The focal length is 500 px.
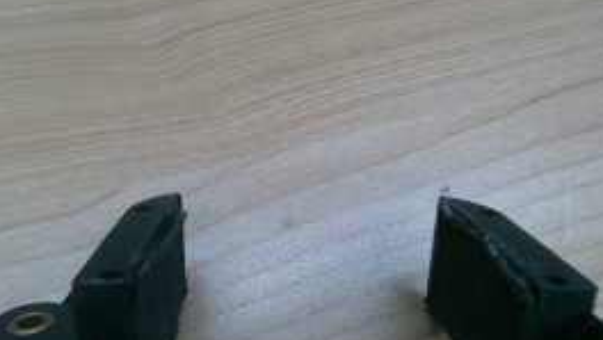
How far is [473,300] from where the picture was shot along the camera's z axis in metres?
0.081

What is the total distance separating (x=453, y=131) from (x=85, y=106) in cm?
10.0

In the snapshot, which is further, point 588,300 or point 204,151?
point 204,151

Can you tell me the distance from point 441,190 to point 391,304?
3.4 centimetres

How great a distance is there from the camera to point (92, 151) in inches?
4.88

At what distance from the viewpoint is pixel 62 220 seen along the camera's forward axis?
0.367 ft

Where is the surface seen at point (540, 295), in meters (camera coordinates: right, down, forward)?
(0.031, 0.017, 0.067)

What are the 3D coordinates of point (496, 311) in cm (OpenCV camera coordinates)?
(2.9, 2.1, 7.4)

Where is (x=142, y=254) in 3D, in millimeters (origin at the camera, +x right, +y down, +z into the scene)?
(-23, 12, 71)

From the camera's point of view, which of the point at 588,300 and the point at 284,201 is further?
the point at 284,201

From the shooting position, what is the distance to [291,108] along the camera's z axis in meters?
0.138

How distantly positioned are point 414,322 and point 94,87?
0.340 ft

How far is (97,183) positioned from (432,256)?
3.14 inches

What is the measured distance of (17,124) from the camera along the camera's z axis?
0.416 ft

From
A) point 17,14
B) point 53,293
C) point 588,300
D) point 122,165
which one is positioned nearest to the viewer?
point 588,300

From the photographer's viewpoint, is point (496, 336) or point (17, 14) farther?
point (17, 14)

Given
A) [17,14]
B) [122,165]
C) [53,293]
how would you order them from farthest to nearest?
[17,14], [122,165], [53,293]

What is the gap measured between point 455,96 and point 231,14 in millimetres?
72

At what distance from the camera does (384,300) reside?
108mm

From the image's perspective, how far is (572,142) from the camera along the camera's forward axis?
0.457ft

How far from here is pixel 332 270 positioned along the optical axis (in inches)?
4.38

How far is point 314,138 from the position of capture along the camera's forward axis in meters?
0.133
